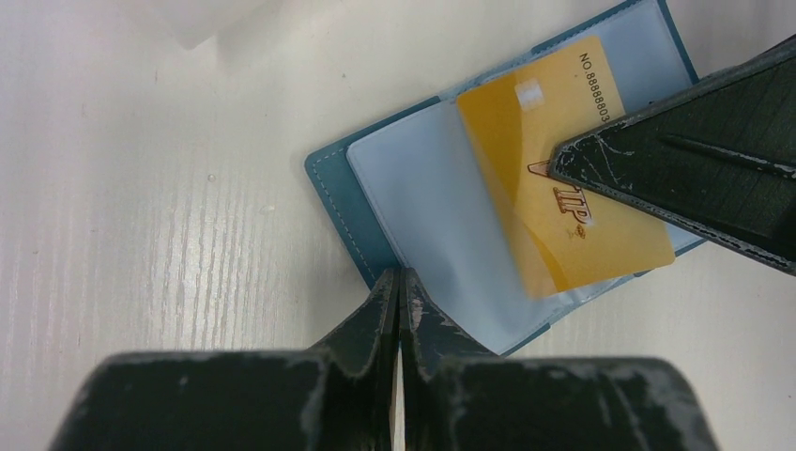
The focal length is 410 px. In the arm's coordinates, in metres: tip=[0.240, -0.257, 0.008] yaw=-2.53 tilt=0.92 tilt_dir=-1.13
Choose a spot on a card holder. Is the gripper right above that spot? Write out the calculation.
Card holder: at (329, 179)
Going straight down, the gripper lands at: (395, 275)
Offset right in the picture ≈ -0.025 m
Offset up in the picture ≈ 0.036 m
Picture right, in the arm's axes = (cos(yaw), sin(yaw)) = (cos(-2.53), sin(-2.53)) = (-0.819, -0.574)
Picture up, in the arm's axes = (-sin(yaw), cos(yaw)) = (0.574, -0.819)
Move = offset right · picture right + offset up · picture up = -0.025 · (-0.819, -0.574) + 0.036 · (0.574, -0.819) = (0.041, -0.015) m
New position = tip + move = (0.240, -0.257) + (0.041, -0.015) = (0.281, -0.272) m
Length of the move = √(0.041² + (-0.015)²) = 0.044 m
Lined up (within 0.02 m)? 0.044 ≥ 0.02, so no
